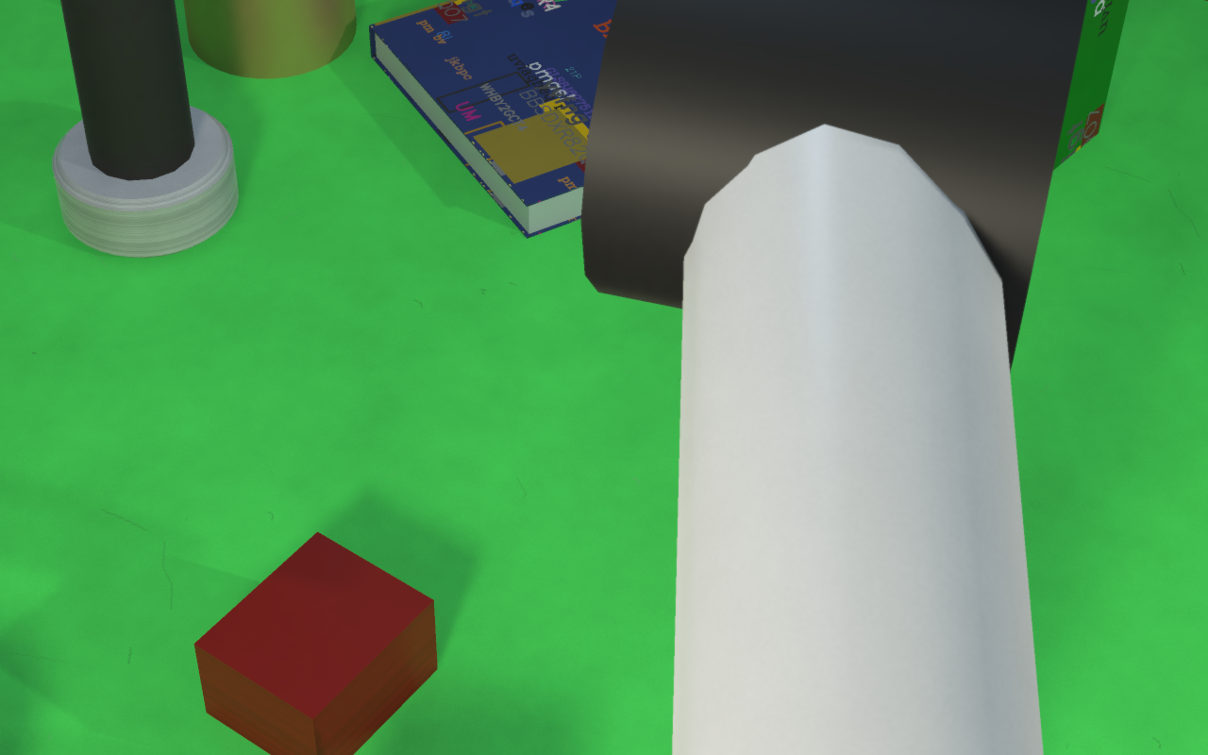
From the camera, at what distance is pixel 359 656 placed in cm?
77.2

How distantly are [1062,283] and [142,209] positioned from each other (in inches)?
16.59

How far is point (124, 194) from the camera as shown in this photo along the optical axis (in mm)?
966

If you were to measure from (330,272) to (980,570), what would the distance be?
730 mm

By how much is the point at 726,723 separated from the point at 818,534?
0.090 feet

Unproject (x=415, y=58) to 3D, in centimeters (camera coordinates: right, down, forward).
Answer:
(-9.4, -16.0, 107.0)

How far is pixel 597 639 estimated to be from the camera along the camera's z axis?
83.3 cm

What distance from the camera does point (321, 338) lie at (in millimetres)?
952

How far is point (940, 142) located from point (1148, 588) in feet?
1.902

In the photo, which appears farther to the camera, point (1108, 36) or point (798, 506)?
point (1108, 36)

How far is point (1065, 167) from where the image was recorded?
1.051 metres

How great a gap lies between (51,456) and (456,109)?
270mm

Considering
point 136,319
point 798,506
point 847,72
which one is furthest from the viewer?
point 136,319

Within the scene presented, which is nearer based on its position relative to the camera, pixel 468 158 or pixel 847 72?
pixel 847 72

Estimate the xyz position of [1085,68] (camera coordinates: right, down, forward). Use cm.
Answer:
(22.8, -14.6, 101.5)

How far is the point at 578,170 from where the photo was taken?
3.310 ft

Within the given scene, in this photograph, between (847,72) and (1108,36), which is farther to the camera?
(1108,36)

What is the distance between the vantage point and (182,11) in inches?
44.50

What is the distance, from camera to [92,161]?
981 millimetres

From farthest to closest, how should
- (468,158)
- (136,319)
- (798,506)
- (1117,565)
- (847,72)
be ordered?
(468,158)
(136,319)
(1117,565)
(847,72)
(798,506)

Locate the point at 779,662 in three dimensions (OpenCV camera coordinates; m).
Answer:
(0.022, 0.036, 0.269)

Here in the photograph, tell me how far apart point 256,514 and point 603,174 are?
0.573m

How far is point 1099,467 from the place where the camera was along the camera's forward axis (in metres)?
0.905
